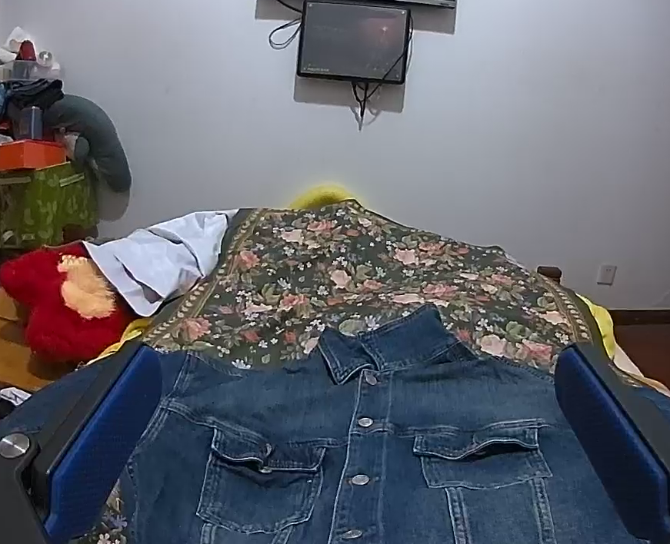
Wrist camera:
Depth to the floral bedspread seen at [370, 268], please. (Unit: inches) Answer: 39.4 in
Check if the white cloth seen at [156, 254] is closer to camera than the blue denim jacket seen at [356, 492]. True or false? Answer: False
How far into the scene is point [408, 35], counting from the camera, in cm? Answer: 155.7 cm
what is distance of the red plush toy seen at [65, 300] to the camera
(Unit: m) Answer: 0.698 m
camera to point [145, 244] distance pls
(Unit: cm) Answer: 93.6 cm
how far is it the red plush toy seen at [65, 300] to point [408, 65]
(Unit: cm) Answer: 147.2 cm
